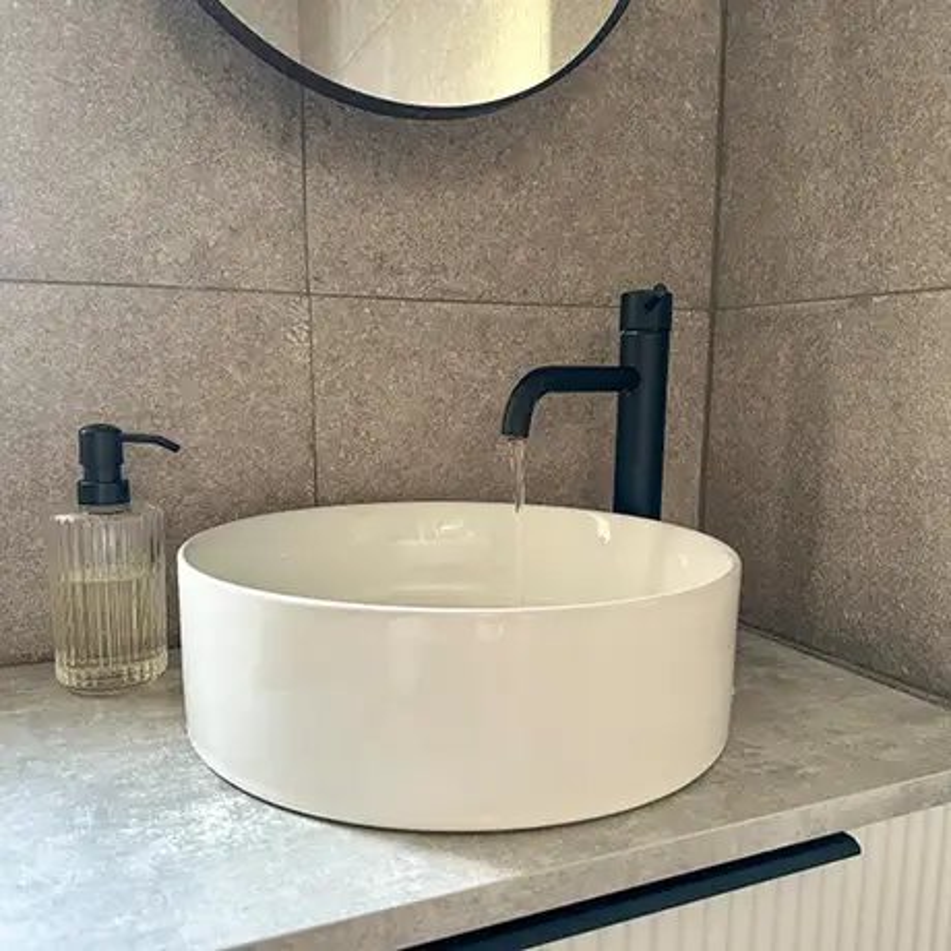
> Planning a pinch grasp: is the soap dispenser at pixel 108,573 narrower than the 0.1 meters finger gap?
Yes.
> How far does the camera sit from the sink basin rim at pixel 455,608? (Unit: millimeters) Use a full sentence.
The camera sees the sink basin rim at pixel 455,608 at a depth of 902 millimeters.
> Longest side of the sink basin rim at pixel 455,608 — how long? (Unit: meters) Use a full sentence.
The physical length of the sink basin rim at pixel 455,608 comes to roughly 0.361 meters.
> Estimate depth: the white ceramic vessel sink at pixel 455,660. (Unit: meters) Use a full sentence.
The white ceramic vessel sink at pixel 455,660 sits 0.813 meters from the camera.
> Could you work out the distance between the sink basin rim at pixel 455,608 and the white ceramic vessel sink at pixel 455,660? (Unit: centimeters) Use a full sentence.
The straight-line distance between the sink basin rim at pixel 455,608 and the white ceramic vessel sink at pixel 455,660 is 9.1 centimeters.
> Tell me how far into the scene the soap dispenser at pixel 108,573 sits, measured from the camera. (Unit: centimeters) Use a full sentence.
The soap dispenser at pixel 108,573 appears at a camera distance of 104.3 centimeters.
